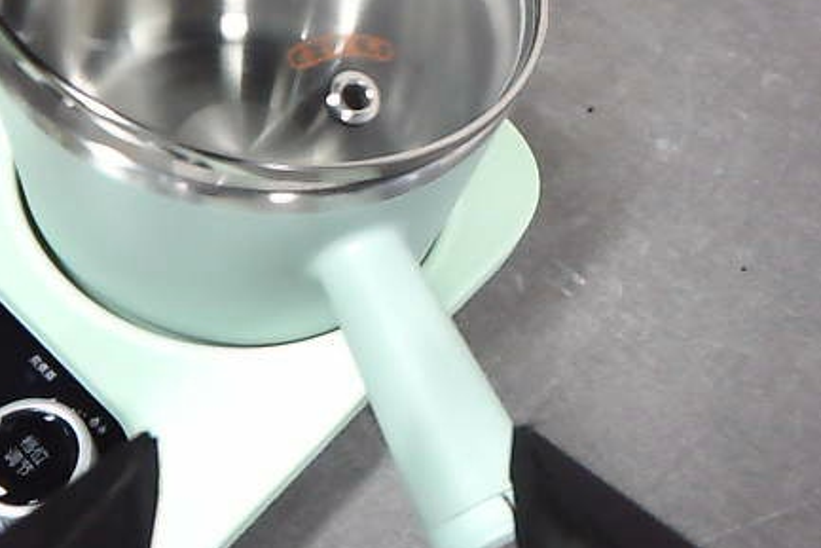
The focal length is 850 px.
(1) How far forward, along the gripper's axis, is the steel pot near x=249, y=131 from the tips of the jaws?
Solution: ~17.0 centimeters
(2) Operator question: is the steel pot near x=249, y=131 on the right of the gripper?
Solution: no
